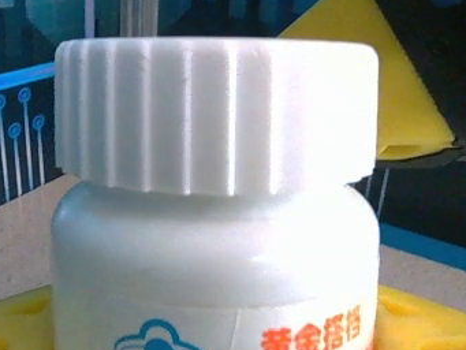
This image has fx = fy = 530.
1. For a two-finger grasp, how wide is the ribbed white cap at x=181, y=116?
1.5 centimeters wide.
